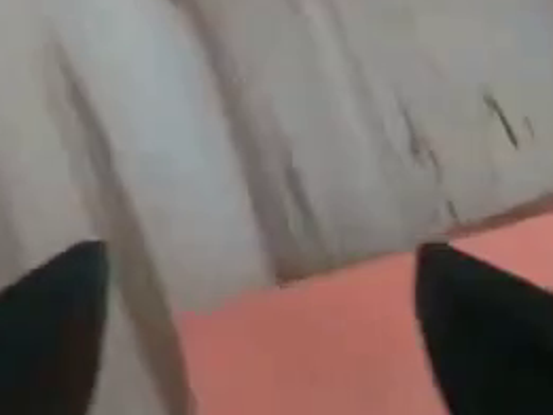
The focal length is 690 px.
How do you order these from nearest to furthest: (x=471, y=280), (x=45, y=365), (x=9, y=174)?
(x=45, y=365)
(x=471, y=280)
(x=9, y=174)

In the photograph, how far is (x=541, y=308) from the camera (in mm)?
84

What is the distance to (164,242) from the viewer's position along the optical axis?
0.15 metres

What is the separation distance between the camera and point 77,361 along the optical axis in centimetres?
8.5

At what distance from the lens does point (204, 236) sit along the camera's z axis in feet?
0.51

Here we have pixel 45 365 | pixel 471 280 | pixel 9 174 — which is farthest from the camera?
pixel 9 174

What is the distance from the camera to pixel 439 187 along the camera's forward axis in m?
0.17

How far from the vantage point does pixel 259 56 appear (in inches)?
6.40

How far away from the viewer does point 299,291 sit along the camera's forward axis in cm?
15.9

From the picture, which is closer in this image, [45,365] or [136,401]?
[45,365]

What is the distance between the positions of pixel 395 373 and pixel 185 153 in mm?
69

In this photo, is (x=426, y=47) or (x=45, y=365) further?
(x=426, y=47)

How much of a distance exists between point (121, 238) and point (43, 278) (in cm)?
6.9

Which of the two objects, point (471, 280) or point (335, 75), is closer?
point (471, 280)

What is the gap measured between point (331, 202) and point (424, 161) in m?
0.03

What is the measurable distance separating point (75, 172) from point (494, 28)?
108 millimetres

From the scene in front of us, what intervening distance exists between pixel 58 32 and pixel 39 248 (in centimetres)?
5.0

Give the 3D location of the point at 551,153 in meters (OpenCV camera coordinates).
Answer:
(0.066, -0.013, 0.173)

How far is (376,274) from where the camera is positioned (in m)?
0.16

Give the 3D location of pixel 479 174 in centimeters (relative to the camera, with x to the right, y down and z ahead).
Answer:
(4.8, -0.8, 16.9)

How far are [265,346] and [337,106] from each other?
0.06 meters

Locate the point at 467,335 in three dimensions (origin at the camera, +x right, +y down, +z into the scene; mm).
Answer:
(25, 17, 95)

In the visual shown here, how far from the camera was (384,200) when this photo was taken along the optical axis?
0.540 ft
